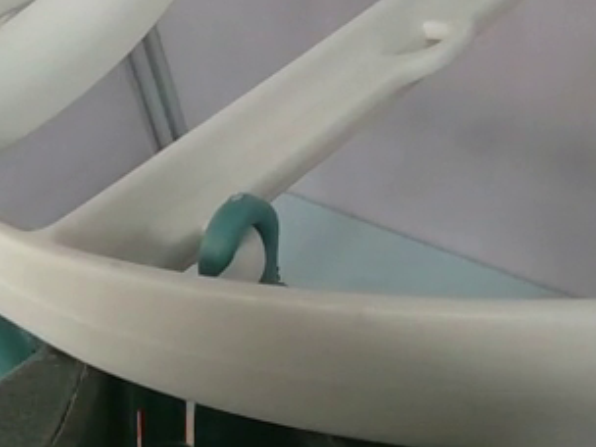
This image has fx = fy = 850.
Q: the surface at (x=51, y=387) further than 2 inches from cam
Return a boolean.
A: True
Q: Would you say the surface at (x=522, y=206) lies more than 36 inches from where the camera is? Return a boolean.
A: False
Q: At what distance from the camera does the surface at (x=553, y=87) appear? Measure in inches. Digits only.
A: 22.9
Q: 2 inches: is the surface at (x=198, y=298) farther than that from the camera? Return a boolean.
A: True
Q: The surface at (x=328, y=446) closer than 4 inches to the lens? Return a boolean.
A: True
Q: Checking: how far is the surface at (x=440, y=163) from my camera right now? Measure in inches. Digits only.
A: 27.4
